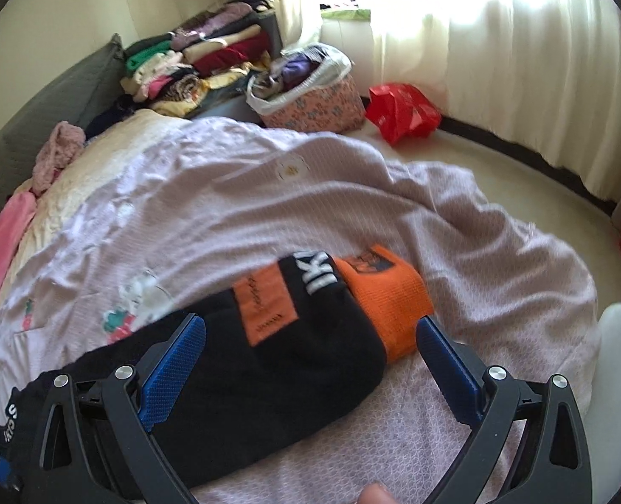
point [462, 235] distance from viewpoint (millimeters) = 166
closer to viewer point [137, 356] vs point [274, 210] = point [137, 356]
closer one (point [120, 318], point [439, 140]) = point [120, 318]
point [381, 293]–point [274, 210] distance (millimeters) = 130
